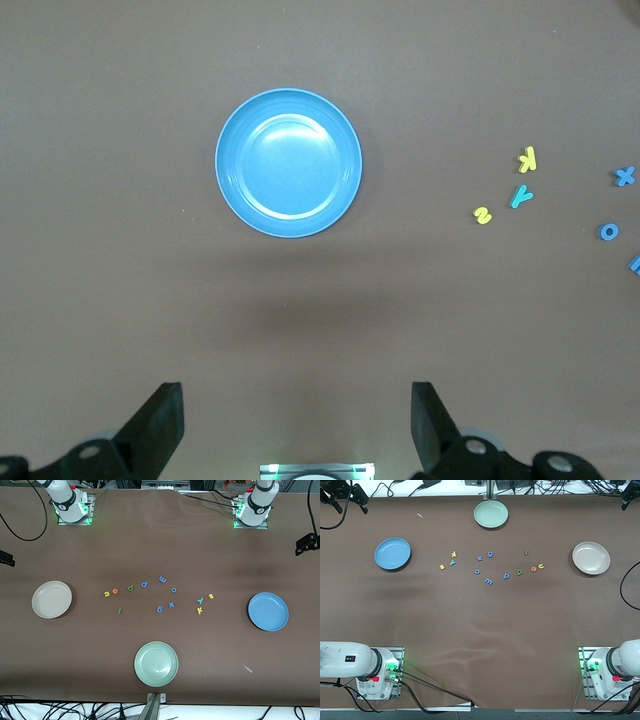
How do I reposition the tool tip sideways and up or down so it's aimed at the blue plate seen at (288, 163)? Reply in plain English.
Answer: Before approaching the blue plate seen at (288, 163), the arm must first move 3.8 centimeters to the left and 14.1 centimeters up.
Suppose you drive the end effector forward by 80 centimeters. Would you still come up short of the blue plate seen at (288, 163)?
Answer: no
